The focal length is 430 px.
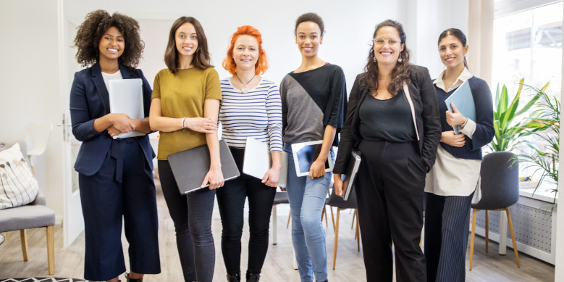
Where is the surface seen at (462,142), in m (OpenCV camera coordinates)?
(0.89, 0.01, 2.11)

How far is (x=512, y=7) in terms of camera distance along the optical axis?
3.94 m

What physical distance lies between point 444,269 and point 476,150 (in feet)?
2.02

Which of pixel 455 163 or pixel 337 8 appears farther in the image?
pixel 337 8

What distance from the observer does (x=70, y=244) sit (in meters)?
3.57

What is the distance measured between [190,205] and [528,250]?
2.68m

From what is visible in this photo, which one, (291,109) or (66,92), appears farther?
(66,92)

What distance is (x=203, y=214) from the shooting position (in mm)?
2006

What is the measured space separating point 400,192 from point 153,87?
1270mm

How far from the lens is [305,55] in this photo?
7.40 feet

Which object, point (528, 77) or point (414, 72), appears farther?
point (528, 77)

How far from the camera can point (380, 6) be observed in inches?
195

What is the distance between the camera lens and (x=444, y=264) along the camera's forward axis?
82.9 inches

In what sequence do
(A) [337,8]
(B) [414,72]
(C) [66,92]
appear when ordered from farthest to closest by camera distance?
(A) [337,8] → (C) [66,92] → (B) [414,72]

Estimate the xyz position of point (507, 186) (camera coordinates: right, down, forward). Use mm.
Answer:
(1602, 323, 3030)

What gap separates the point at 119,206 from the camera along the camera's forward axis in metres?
2.21

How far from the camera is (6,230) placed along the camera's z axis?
2846 millimetres

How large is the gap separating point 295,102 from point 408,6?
3.30m

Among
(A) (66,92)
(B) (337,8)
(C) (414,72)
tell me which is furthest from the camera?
(B) (337,8)

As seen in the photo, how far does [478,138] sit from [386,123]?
1.69ft

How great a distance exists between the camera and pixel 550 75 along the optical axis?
3.67 m

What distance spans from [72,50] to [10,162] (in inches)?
51.6

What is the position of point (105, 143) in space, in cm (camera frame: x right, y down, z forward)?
(-87, 1, 212)
